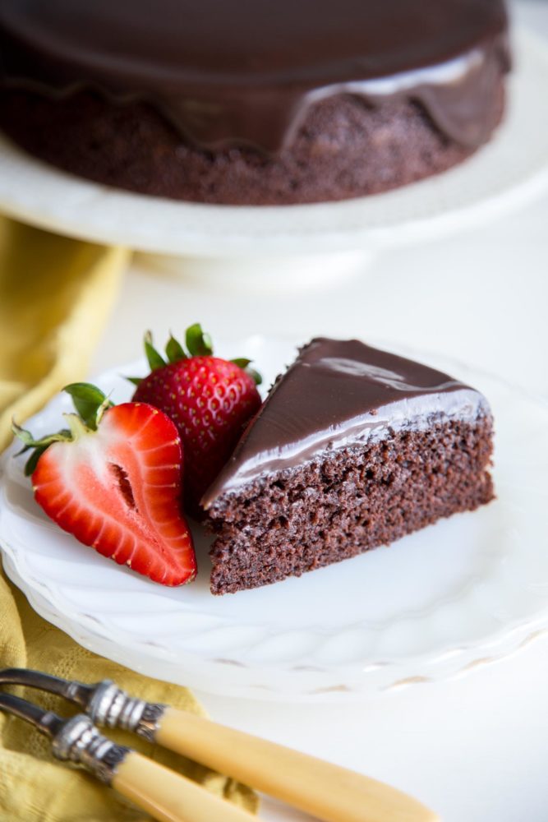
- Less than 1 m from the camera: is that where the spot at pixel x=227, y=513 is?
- yes
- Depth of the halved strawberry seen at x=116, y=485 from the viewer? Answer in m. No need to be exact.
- 0.44 m from the camera.
